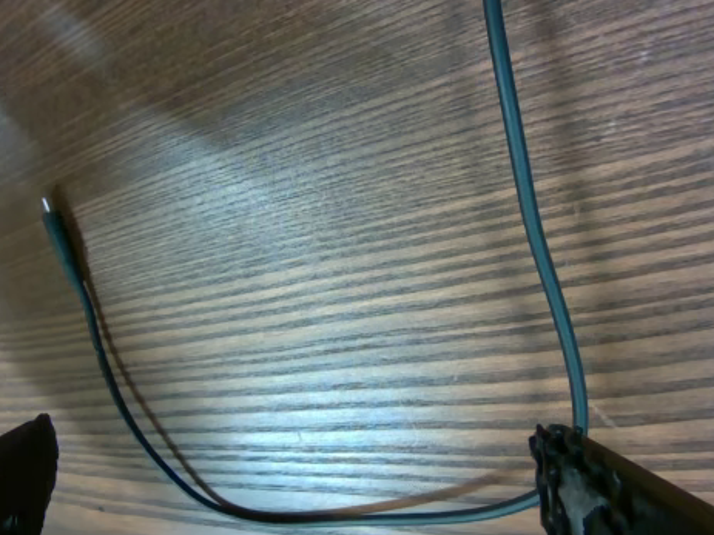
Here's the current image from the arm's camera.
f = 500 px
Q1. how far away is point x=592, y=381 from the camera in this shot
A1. 0.153 metres.

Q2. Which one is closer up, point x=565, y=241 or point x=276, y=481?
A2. Point x=565, y=241.

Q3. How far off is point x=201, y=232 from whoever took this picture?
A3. 0.186 metres.

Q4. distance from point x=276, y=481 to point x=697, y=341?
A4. 0.157 metres.

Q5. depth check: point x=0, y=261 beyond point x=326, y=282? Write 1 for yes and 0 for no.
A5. 1

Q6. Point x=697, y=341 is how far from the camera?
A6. 0.141 metres.

